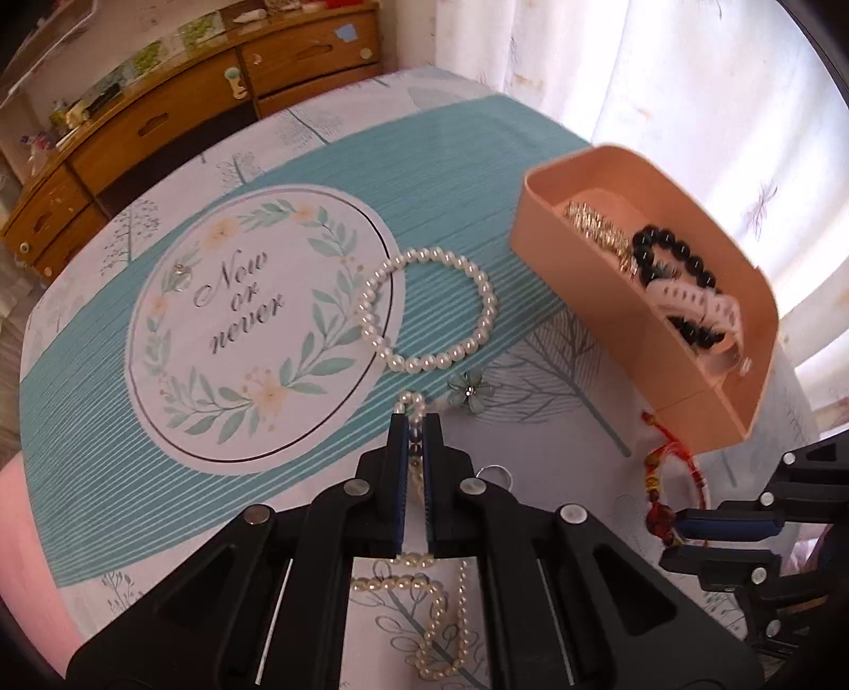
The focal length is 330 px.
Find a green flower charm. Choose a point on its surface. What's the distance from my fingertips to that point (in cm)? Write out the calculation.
Where the fingertips would meet: pixel (415, 418), depth ≈ 13.1 cm
Green flower charm: pixel (470, 389), depth ≈ 15.0 cm
Ahead = object depth − fingertip depth = 15.0 − 13.1 = 1.9 cm
Right of the fingertips ≈ 2.6 cm
Down from the fingertips ≈ -0.9 cm
Total distance = √(ahead² + right² + down²) = √(1.9² + 2.6² + (-0.9)²) = 3.3 cm
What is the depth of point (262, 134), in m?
0.268
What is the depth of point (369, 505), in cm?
6.9
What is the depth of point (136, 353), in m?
0.163
